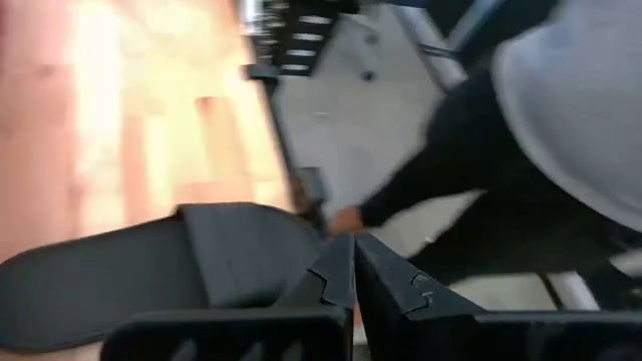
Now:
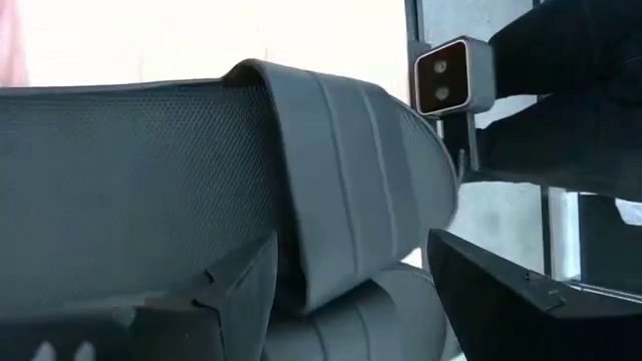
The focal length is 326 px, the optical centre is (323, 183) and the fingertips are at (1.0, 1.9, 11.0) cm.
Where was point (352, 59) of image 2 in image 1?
[245, 190]
